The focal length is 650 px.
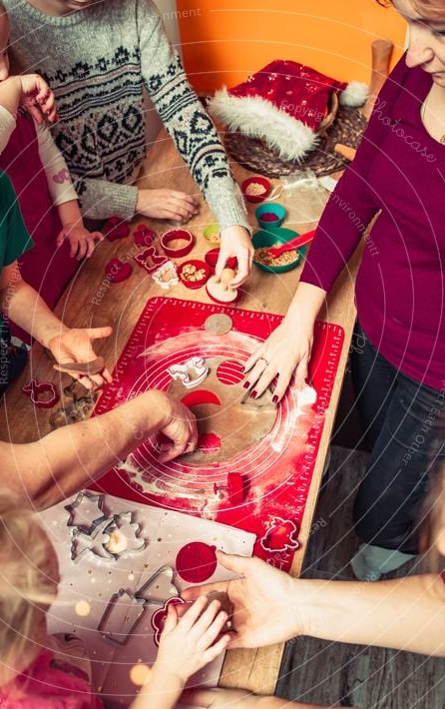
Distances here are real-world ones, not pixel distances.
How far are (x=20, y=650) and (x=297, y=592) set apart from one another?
299mm

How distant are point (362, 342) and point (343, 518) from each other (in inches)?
18.9

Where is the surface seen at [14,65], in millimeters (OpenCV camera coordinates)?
(-320, -443, 1005)

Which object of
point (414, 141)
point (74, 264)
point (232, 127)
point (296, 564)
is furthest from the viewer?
point (232, 127)

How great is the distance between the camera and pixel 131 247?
1.09 m

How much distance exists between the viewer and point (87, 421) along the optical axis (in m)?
0.80

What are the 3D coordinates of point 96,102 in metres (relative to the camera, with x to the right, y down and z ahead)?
(-0.21, -0.43, 1.11)

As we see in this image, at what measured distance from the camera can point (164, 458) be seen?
838 millimetres

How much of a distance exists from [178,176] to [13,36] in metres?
0.35

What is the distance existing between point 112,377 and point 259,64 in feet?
3.62

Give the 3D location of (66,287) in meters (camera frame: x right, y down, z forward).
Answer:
(-0.25, -0.11, 1.03)

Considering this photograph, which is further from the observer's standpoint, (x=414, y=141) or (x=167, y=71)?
(x=167, y=71)

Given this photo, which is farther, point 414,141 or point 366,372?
point 366,372

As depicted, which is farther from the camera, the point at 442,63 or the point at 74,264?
the point at 74,264

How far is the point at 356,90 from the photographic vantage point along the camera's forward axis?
4.61 feet

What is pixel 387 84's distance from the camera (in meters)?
0.94

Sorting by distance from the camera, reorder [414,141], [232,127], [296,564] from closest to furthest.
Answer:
[296,564], [414,141], [232,127]

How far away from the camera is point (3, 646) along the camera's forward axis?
0.59 meters

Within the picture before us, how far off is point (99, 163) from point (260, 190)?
11.6 inches

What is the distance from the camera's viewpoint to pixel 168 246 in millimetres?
1098

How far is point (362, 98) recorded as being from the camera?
1.40m

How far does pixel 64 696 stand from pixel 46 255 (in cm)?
66

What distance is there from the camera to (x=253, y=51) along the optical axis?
1641mm
